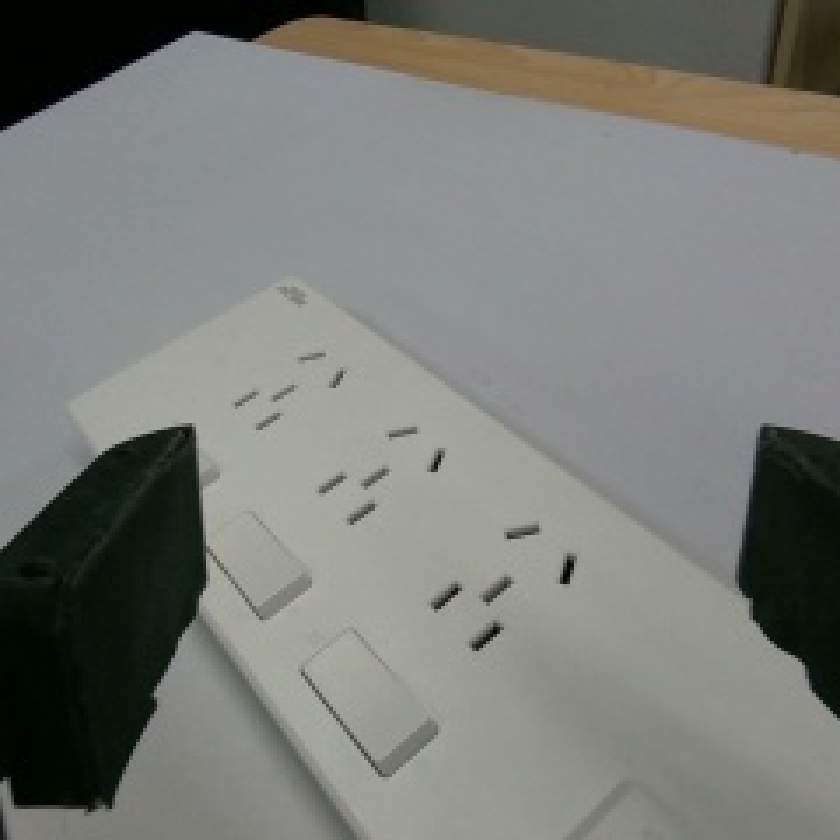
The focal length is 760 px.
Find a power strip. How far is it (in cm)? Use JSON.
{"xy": [435, 561], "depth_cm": 16.7}
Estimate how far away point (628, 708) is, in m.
0.14
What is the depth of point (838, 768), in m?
0.13
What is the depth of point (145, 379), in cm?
22.9
